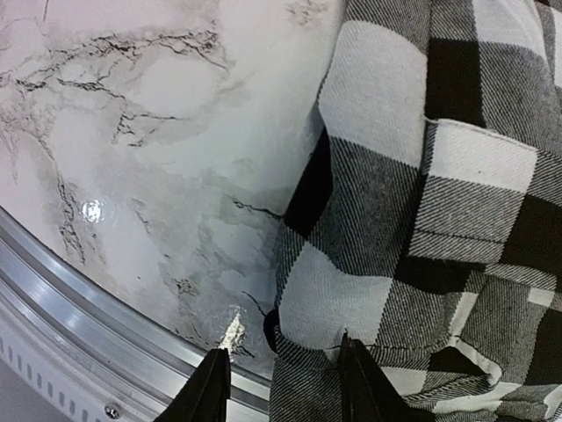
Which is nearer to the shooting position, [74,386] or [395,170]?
[395,170]

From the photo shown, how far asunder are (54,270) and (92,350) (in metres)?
0.05

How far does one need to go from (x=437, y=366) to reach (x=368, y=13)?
5.18 inches

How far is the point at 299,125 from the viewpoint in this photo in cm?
10.7

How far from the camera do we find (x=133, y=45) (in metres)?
0.11

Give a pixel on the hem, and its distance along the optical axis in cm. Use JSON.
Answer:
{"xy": [369, 291], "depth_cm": 9.6}

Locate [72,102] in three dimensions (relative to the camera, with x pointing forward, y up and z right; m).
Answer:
(0.116, 0.051, -0.096)

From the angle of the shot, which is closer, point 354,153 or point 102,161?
point 354,153

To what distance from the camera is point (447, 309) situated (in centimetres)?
9.9

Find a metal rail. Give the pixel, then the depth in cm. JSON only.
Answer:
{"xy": [88, 291], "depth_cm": 12.7}

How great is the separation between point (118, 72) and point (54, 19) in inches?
2.65

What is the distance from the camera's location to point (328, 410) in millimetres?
95

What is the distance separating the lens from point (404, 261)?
0.10 m

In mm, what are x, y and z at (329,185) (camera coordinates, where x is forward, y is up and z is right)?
(91, 7, 17)

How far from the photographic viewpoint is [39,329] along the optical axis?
0.14 metres

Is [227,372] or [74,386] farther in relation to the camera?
[74,386]

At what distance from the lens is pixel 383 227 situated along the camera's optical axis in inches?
3.50

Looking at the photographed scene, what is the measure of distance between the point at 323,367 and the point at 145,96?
0.13 metres

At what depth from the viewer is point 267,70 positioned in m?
0.11
